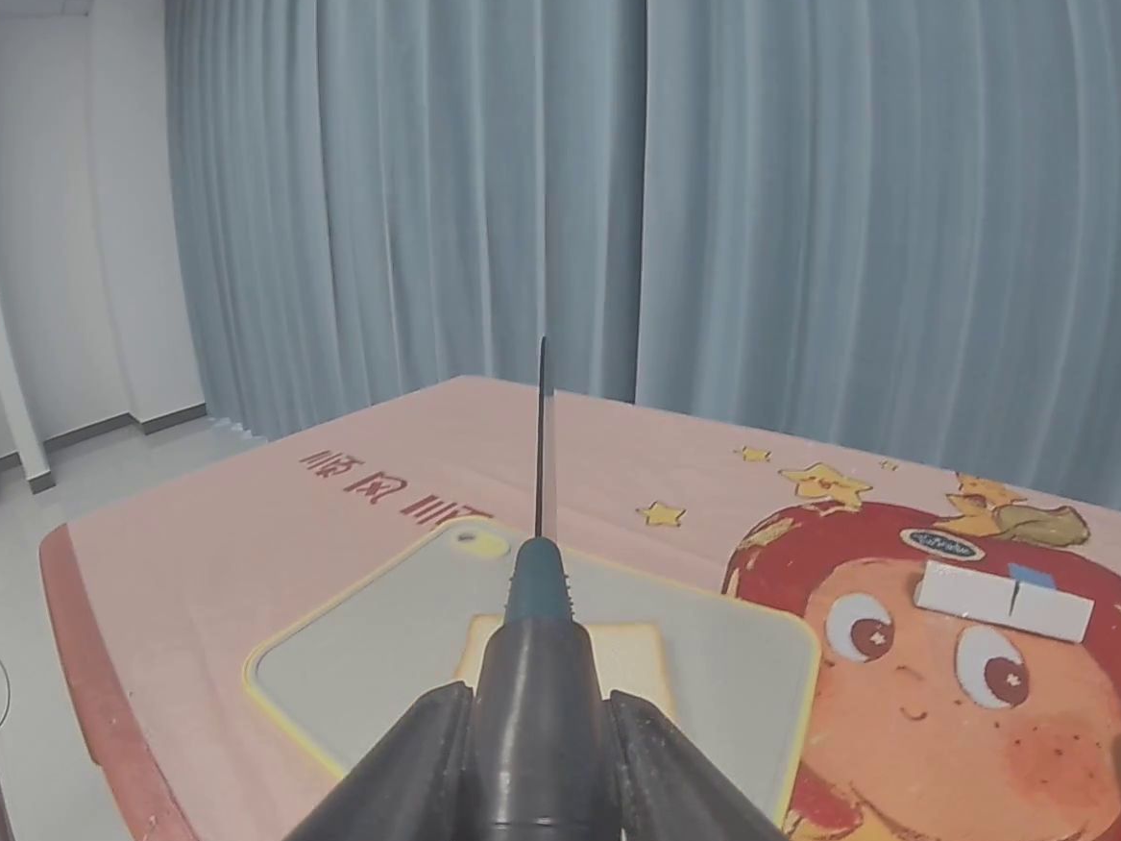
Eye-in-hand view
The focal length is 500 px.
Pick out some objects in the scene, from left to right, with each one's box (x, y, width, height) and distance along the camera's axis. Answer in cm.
- gray cutting board: [246, 518, 572, 305]; 22.1 cm
- bread slice: [456, 614, 220, 107]; 22.5 cm

